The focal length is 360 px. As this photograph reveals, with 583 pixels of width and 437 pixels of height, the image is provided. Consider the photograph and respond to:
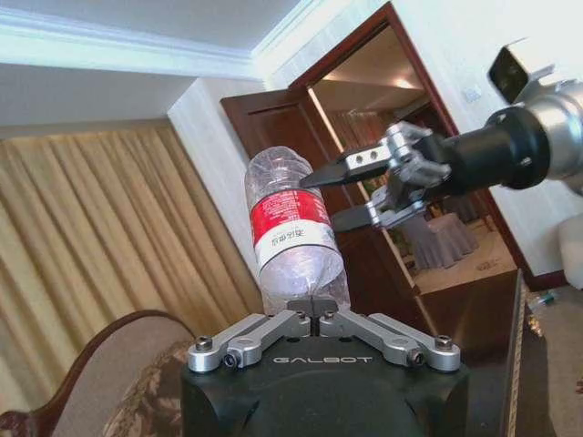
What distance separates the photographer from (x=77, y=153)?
245.6cm

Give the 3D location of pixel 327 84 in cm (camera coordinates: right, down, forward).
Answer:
(28.1, -114.1, 292.1)

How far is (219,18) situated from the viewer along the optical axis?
2.273 meters

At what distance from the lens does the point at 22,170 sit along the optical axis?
2167mm

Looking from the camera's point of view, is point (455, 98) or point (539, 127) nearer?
point (539, 127)

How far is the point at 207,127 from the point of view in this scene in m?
2.437

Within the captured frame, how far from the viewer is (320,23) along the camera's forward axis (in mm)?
2556

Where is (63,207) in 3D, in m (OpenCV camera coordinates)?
(-1.457, -0.105, 2.256)

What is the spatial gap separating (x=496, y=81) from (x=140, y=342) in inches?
69.97

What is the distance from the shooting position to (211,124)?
241.0 centimetres

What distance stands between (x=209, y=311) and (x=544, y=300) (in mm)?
2189

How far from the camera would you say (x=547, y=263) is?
2167 mm

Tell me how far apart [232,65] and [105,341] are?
2.071 meters

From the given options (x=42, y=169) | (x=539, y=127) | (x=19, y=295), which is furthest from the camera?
(x=42, y=169)

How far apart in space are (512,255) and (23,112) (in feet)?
9.797

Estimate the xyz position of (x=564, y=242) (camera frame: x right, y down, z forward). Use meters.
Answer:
(1.426, 0.099, 1.869)

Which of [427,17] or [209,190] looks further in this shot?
[209,190]

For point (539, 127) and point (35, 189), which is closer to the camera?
point (539, 127)

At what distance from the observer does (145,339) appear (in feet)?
5.607

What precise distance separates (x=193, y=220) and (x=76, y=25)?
5.059 ft

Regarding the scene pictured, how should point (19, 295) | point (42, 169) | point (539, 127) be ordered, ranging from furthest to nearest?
point (42, 169), point (19, 295), point (539, 127)

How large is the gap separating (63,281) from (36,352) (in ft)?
1.337

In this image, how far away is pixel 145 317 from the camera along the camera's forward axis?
1.793 metres
